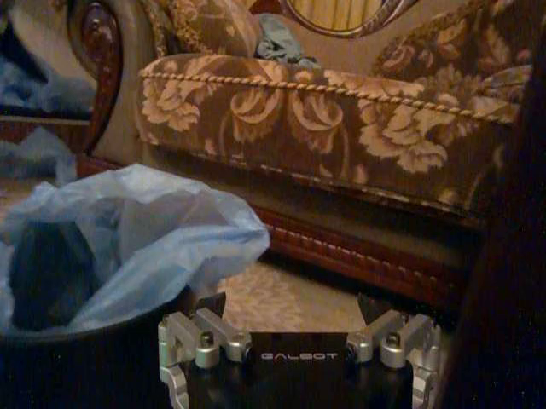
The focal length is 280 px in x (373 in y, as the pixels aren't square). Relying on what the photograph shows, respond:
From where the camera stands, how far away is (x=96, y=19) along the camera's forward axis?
0.869 metres

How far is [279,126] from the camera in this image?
0.690m

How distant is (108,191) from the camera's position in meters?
0.324

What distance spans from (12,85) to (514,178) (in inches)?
70.18

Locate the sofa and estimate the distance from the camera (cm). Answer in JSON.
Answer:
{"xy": [324, 118], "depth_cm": 66.0}

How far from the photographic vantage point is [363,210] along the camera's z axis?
745 mm

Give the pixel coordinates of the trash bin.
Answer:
(86, 328)

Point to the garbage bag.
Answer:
(146, 239)

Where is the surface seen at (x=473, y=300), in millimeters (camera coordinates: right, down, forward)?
(261, 90, 362)

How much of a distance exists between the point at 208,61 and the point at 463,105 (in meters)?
0.635

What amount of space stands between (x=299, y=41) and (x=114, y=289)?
1557mm

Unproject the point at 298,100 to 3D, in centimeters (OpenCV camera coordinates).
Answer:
(5.5, -20.1, 67.5)

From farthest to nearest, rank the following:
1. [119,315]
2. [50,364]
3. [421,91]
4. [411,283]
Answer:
[411,283] > [421,91] > [119,315] > [50,364]

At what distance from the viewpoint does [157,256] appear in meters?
0.255

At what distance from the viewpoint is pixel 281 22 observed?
1.595 metres

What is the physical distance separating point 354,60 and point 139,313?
152.9 centimetres

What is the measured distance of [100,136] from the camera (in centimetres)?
95.2

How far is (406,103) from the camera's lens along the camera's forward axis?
617mm

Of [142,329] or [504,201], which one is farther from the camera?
[504,201]

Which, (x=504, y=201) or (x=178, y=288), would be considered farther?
(x=504, y=201)
